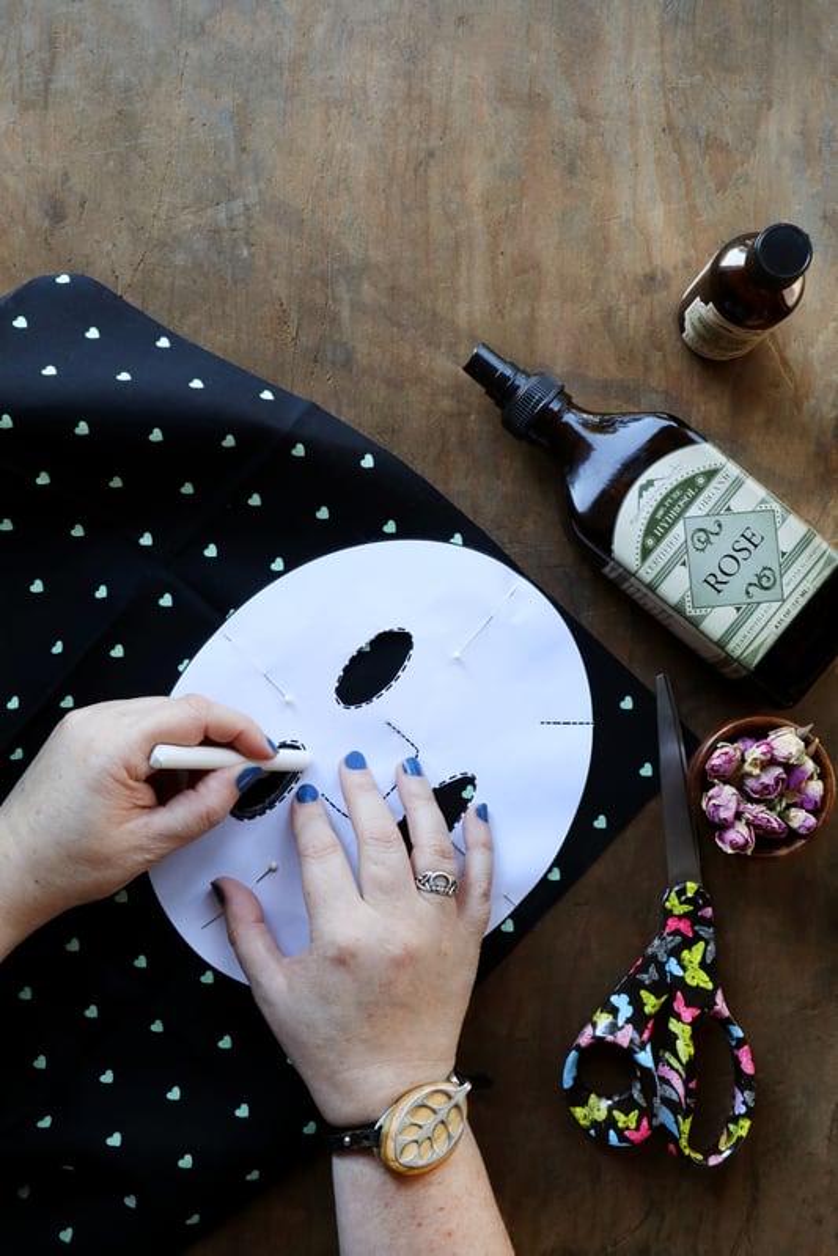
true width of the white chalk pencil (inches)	0.3
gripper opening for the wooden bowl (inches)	2.6
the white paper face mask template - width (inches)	7.3
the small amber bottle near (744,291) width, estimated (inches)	1.6
